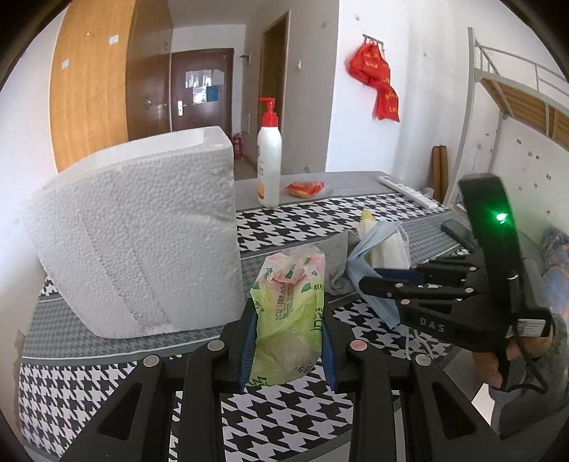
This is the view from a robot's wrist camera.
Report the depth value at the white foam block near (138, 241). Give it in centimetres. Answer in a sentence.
The range from the camera to the white foam block near (138, 241) is 12 centimetres.

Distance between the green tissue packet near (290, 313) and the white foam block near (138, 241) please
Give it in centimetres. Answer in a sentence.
From the green tissue packet near (290, 313) to the white foam block near (138, 241) it is 11 centimetres.

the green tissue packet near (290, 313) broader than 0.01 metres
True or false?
true

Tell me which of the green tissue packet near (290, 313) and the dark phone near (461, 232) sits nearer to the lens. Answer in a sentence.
Checking the green tissue packet near (290, 313) against the dark phone near (461, 232), the one with less depth is the green tissue packet.

